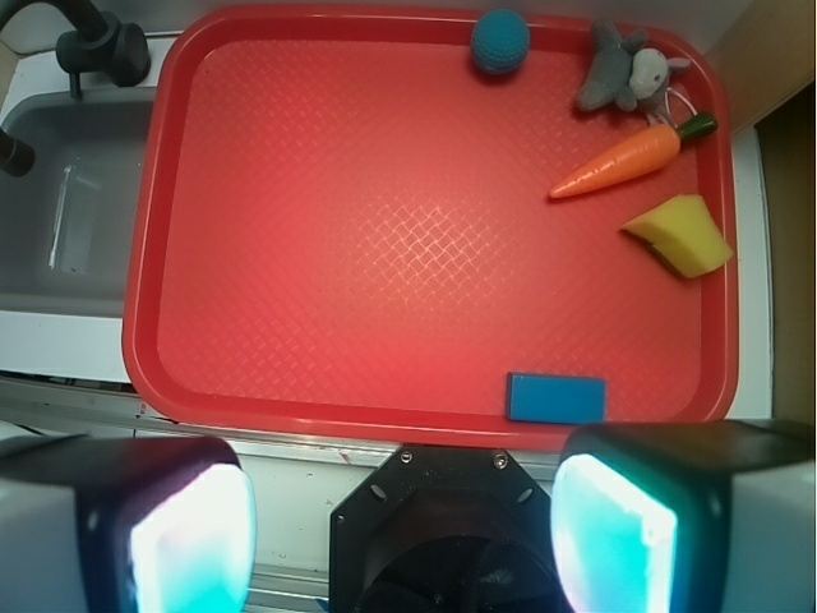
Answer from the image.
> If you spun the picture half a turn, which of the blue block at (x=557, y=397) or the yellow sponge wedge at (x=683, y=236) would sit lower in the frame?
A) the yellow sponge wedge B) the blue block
A
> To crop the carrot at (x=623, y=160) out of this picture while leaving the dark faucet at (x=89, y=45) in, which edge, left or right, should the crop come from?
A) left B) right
B
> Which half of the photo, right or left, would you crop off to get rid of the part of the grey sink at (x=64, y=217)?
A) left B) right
A
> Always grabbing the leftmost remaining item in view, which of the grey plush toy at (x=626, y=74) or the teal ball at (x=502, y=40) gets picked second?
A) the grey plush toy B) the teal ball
A
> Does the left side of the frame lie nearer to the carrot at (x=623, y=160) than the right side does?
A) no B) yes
A
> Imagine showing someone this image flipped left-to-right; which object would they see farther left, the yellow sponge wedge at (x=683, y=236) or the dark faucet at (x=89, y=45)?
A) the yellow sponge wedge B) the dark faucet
A
